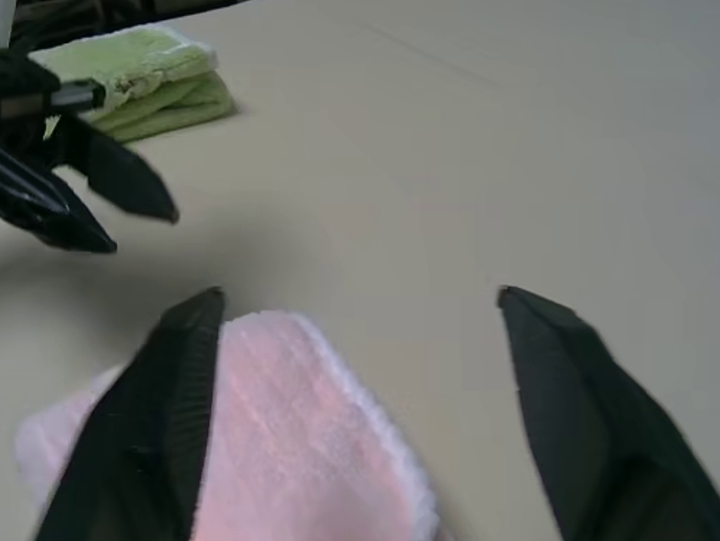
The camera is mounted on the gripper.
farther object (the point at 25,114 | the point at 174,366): point at 25,114
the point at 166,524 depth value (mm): 92
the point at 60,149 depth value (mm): 271
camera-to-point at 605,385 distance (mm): 96
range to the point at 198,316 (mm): 114
